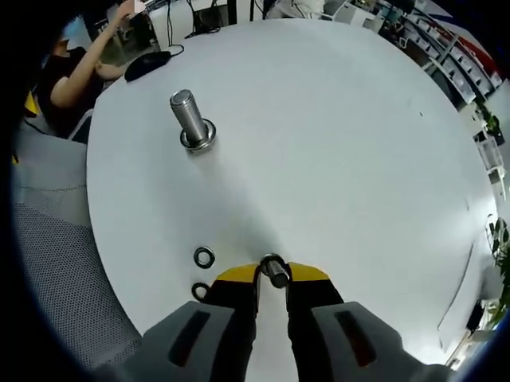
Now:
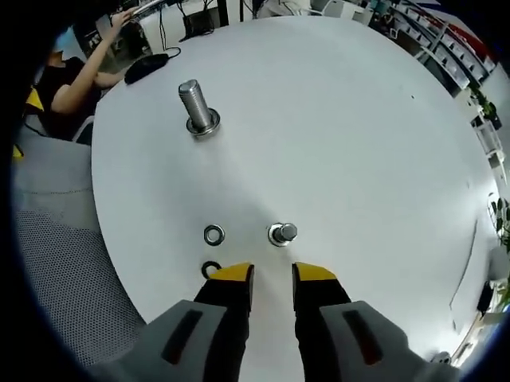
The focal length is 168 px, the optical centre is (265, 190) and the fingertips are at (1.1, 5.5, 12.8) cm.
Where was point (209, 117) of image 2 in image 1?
[204, 130]
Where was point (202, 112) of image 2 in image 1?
[197, 125]
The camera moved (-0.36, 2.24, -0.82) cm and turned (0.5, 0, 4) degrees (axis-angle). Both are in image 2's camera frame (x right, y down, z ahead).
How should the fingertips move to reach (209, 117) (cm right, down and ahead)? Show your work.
In image 1: (204, 130)
Lens distortion: too large to triangulate
Depth by eye ≈ 14.8 cm
Right of the camera ≈ -5.5 cm
Down from the camera ≈ -7.3 cm
Offset = (right, down, depth) - fingertips = (-5.5, -7.3, 14.8) - (1.1, 5.5, 12.8) = (-6.6, -12.8, 2.0) cm
Between the fingers? no
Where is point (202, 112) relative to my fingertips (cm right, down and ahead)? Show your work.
In image 1: (197, 125)
Lens distortion: too large to triangulate
Depth by eye ≈ 13.6 cm
Right of the camera ≈ -5.8 cm
Down from the camera ≈ -7.3 cm
Offset = (right, down, depth) - fingertips = (-5.8, -7.3, 13.6) - (1.1, 5.5, 12.8) = (-6.9, -12.8, 0.8) cm
Between the fingers? no
